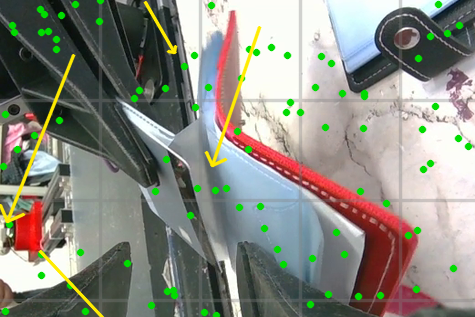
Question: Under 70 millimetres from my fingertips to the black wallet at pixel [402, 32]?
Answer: nope

